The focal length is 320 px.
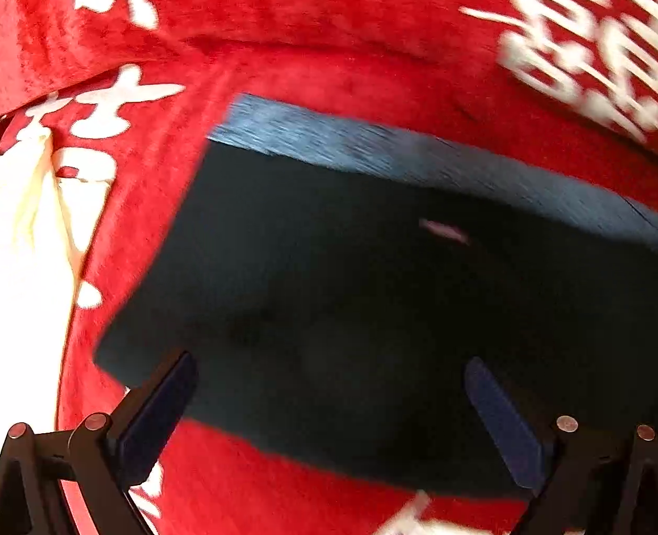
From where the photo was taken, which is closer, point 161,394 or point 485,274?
point 161,394

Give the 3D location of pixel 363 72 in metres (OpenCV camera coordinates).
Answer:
(0.026, -0.145, 0.209)

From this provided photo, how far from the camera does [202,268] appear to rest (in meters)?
0.17

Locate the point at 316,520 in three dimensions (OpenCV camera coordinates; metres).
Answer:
(-0.007, 0.145, 0.144)

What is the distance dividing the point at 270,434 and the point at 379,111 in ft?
0.69

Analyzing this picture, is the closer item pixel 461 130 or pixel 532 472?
pixel 532 472

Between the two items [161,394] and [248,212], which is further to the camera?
[248,212]

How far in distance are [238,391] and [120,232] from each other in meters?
0.14

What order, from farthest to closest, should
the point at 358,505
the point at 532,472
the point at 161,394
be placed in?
1. the point at 358,505
2. the point at 161,394
3. the point at 532,472

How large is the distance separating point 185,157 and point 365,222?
14.2cm

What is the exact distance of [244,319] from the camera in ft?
0.52

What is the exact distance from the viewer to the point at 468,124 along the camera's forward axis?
197mm

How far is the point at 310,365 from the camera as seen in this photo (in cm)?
14.9

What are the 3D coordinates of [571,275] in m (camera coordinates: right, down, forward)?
(0.143, 0.006, 0.152)

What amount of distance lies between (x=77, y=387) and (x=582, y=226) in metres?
0.35

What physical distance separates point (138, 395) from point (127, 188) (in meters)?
0.19

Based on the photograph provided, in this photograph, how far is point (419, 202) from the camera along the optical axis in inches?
6.74

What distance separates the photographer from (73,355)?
0.551 feet

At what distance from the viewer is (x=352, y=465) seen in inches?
5.20

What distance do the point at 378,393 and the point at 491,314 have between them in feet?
0.23

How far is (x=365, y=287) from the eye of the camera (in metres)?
0.16

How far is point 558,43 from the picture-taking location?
0.406 ft

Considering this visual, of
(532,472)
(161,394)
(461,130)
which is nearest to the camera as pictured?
(532,472)
